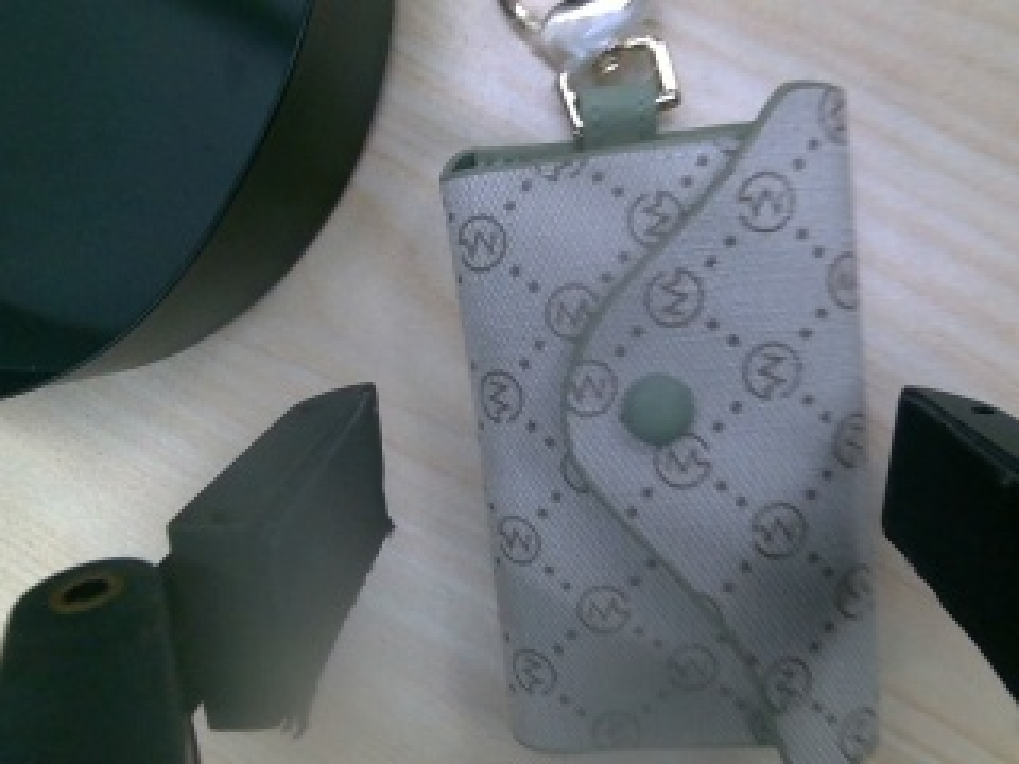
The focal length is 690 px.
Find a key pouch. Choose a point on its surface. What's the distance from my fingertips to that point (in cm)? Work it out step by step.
Where the fingertips would meet: at (626, 434), depth ≈ 11.2 cm
Key pouch: at (654, 253), depth ≈ 9.7 cm
Ahead = object depth − fingertip depth = 9.7 − 11.2 = -1.5 cm
Right of the fingertips ≈ 0.3 cm
Down from the fingertips ≈ -2.7 cm
Total distance = √(ahead² + right² + down²) = √((-1.5)² + 0.3² + (-2.7)²) = 3.1 cm
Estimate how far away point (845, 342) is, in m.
0.102
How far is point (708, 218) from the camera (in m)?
0.096
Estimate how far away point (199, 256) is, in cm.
10.0
